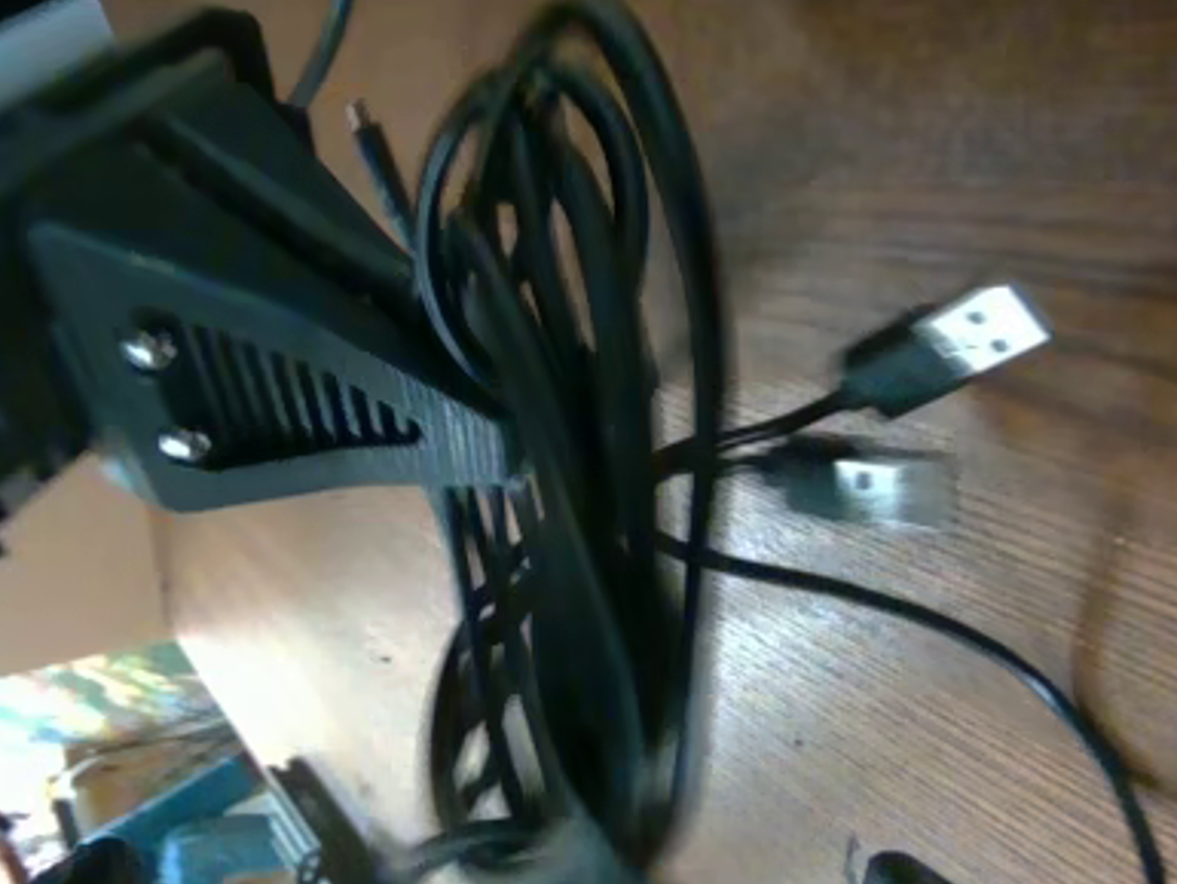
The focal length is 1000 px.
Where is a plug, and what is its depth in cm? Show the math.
Position in the image: (961, 338)
Edge pixels: (920, 314), (957, 388)
Apparent size = sqrt((957 - 920)**2 + (388 - 314)**2) = 83 px
Real size ~ 1.6 cm
Depth = focal length * real size / apparent size = 1000 * 1.6 / 83 = 19.3 cm
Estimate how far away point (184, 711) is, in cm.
256.8
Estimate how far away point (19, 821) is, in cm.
239.7
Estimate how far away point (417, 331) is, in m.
0.152
